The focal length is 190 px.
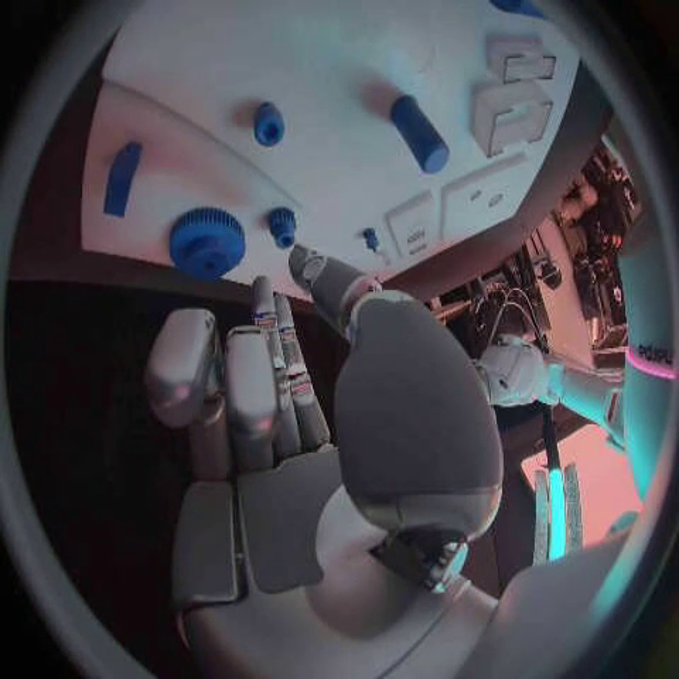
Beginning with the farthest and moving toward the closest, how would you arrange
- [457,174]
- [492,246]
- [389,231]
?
1. [492,246]
2. [389,231]
3. [457,174]

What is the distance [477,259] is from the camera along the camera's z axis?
38.7 centimetres

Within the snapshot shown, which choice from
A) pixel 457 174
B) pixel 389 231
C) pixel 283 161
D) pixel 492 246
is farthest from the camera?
pixel 492 246

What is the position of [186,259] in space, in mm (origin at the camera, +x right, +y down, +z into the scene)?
(-112, -49, 114)

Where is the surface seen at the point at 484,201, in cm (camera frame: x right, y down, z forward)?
(19.1, -14.1, 17.3)

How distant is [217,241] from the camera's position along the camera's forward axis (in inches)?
4.68

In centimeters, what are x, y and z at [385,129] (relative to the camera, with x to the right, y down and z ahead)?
(3.3, -11.0, 9.3)

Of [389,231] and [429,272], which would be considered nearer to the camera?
[389,231]

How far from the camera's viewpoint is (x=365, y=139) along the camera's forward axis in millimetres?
97

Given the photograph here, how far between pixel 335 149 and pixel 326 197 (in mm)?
40

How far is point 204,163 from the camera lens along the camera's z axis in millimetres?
78

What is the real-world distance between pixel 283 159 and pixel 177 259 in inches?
4.00

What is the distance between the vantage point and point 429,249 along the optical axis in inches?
10.49

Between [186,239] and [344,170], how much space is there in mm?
122

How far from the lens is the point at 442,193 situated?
161 millimetres

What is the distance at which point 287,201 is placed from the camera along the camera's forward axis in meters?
0.131

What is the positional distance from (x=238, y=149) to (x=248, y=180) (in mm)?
22

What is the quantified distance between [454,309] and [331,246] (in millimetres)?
1482

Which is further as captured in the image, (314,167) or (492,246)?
(492,246)

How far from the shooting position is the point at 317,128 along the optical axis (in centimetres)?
8.4

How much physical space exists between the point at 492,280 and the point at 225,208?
1416 mm

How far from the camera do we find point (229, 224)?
120 millimetres
